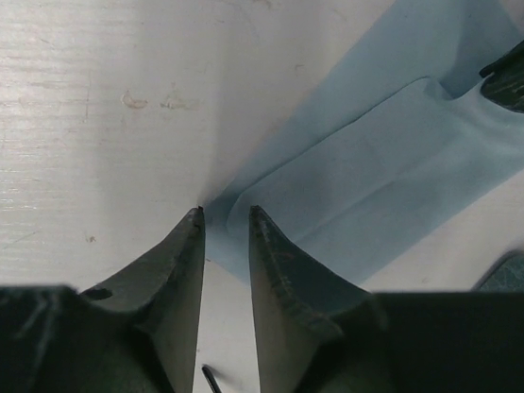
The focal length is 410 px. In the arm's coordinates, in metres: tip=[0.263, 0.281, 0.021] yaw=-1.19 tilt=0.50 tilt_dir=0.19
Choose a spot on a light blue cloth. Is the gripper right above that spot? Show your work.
Light blue cloth: pixel (397, 145)
Going straight down, the gripper lands at: (224, 212)
Offset right in the picture ≈ 0.064 m
Offset up in the picture ≈ 0.025 m
Picture right, in the arm's axes = (cos(yaw), sin(yaw)) = (cos(-1.19), sin(-1.19)) = (0.372, -0.928)
Picture up, in the arm's axes = (-sin(yaw), cos(yaw)) = (0.928, 0.372)
Move = offset right × picture right + offset up × picture up = 0.064 × (0.372, -0.928) + 0.025 × (0.928, 0.372) = (0.047, -0.050) m
Target = tip + move = (0.263, 0.281) + (0.047, -0.050) = (0.310, 0.231) m
Distance to move = √(0.047² + (-0.050)²) = 0.069 m
Lined up (within 0.02 m)? 0.069 ≥ 0.02, so no
